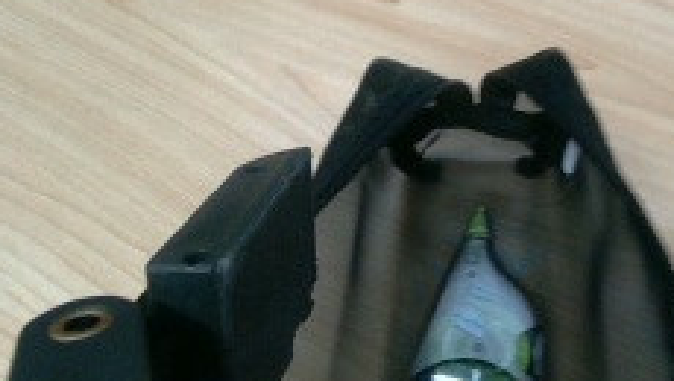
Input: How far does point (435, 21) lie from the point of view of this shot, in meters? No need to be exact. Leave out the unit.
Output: 0.29
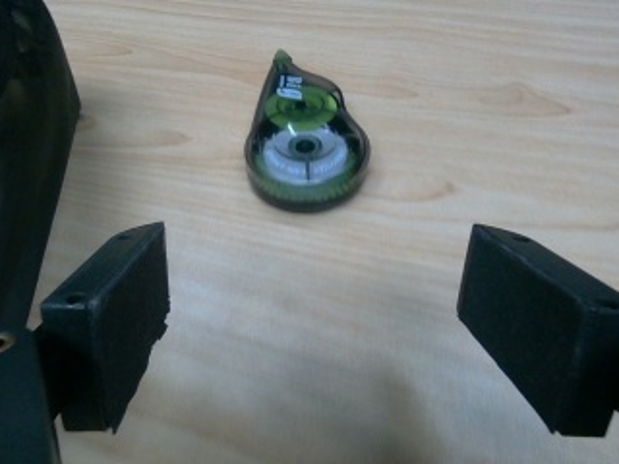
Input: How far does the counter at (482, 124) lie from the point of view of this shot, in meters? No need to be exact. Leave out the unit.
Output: 0.19
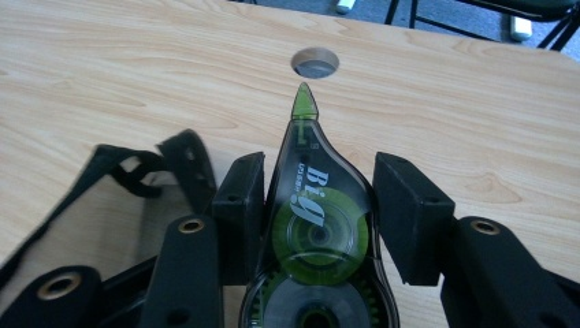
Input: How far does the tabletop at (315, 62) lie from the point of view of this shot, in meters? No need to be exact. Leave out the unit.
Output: 0.32
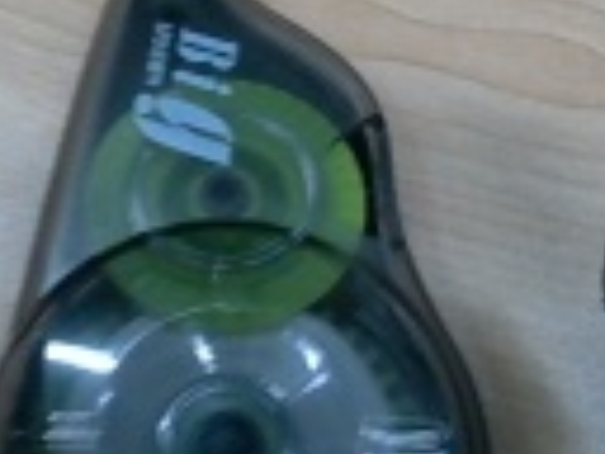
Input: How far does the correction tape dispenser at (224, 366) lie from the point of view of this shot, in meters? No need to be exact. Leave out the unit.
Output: 0.10
